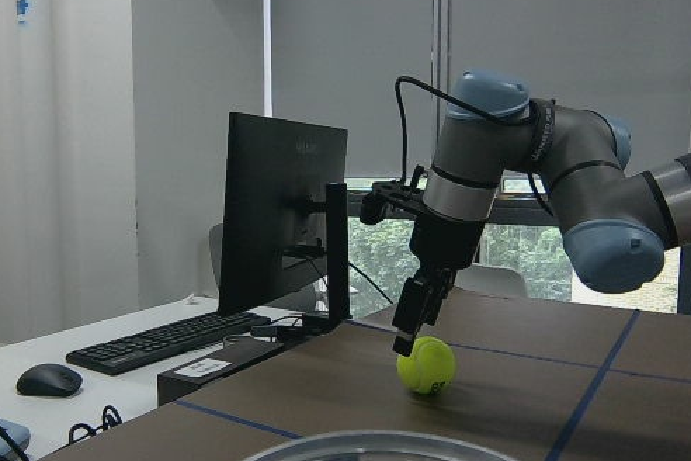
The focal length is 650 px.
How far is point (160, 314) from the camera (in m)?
1.585
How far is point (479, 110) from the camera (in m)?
0.624
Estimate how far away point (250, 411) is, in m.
0.721
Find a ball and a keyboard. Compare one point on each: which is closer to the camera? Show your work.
Ball: pixel (426, 373), depth ≈ 75.5 cm
Keyboard: pixel (117, 356), depth ≈ 118.9 cm
Comparison: 75.5 < 118.9
Closer to the camera: ball
